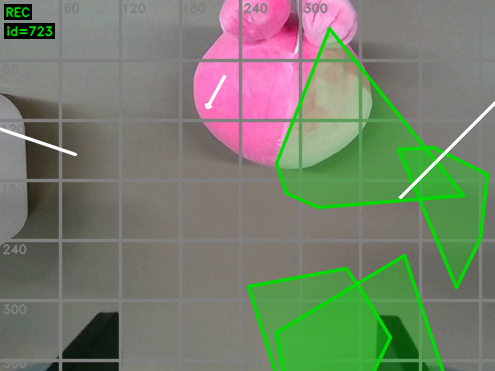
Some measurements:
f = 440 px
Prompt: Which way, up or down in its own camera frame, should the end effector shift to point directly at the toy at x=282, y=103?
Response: up

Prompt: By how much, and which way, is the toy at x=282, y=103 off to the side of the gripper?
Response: 1.3 cm to the right

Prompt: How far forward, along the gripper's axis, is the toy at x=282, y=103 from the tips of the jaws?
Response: about 24.2 cm

